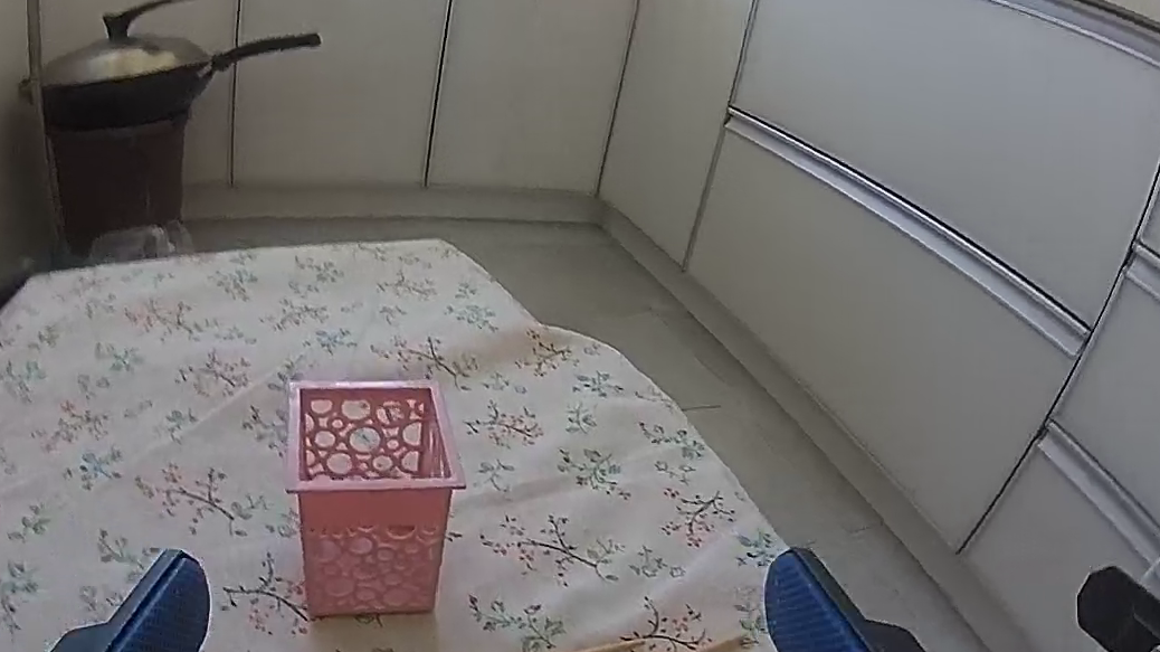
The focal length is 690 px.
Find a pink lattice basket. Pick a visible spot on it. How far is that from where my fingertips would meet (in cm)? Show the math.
Where the fingertips would meet: at (490, 546), depth ≈ 13.1 cm
Pink lattice basket: at (393, 536), depth ≈ 31.4 cm
Ahead = object depth - fingertip depth = 31.4 - 13.1 = 18.3 cm
Right of the fingertips ≈ -4.6 cm
Down from the fingertips ≈ 4.4 cm
Distance = sqrt(ahead^2 + right^2 + down^2) = sqrt(18.3^2 + (-4.6)^2 + 4.4^2) = 19.4 cm
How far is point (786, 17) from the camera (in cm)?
91.9
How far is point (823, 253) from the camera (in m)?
0.920
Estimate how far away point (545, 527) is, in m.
0.420
